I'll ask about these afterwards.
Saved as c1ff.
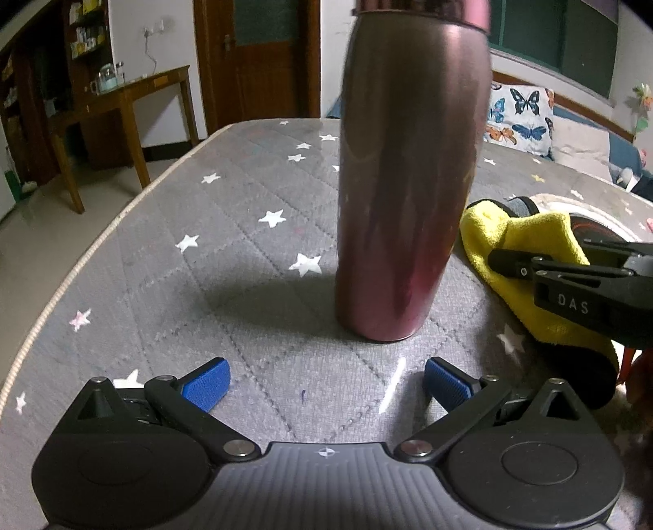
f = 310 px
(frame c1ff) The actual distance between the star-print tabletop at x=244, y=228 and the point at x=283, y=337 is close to 12.2 cm.
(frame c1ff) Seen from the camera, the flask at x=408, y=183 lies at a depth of 10.1 cm.
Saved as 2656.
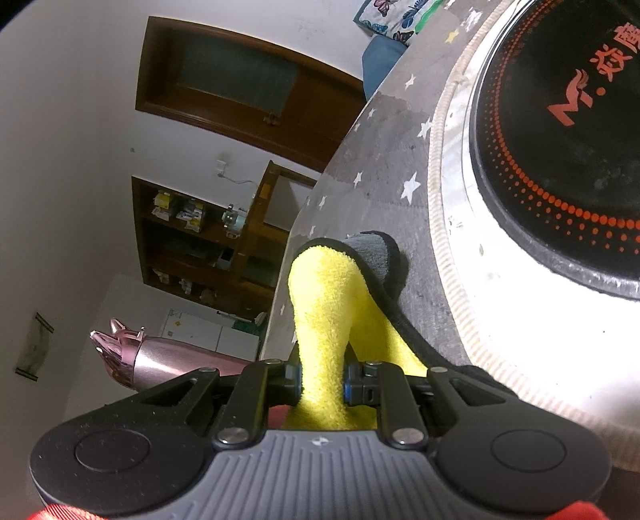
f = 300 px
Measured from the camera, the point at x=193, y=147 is 265.9 cm away.
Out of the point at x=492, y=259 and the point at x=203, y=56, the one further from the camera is the point at x=203, y=56.
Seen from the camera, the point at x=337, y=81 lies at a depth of 212.0 cm.
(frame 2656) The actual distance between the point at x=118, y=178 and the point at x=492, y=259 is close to 410.1 cm.
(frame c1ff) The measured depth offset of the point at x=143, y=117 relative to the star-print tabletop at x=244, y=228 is 186.4 cm.
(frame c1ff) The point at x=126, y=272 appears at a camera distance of 21.4 cm.
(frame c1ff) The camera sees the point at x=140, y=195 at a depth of 31.4 cm.
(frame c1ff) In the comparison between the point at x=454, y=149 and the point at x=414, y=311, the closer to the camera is the point at x=454, y=149.
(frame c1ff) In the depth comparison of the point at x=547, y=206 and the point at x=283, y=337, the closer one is the point at x=283, y=337.
